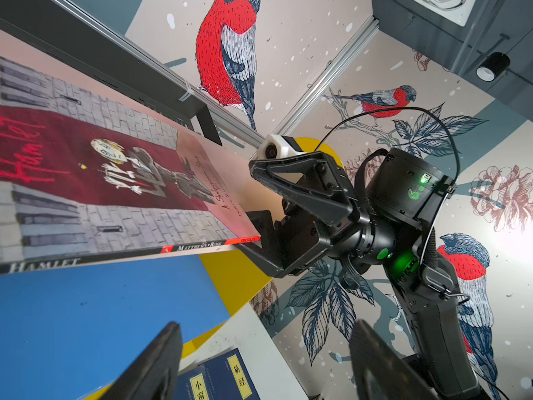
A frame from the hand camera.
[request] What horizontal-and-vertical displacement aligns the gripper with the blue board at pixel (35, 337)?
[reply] Left by 27.2 cm, down by 17.8 cm
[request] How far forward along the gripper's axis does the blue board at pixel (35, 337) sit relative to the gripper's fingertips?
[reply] 12.2 cm
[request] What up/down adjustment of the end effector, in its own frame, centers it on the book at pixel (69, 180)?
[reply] Up by 4.0 cm
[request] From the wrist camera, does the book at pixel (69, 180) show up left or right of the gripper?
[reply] Left
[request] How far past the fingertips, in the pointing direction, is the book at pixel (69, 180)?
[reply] 5.2 cm
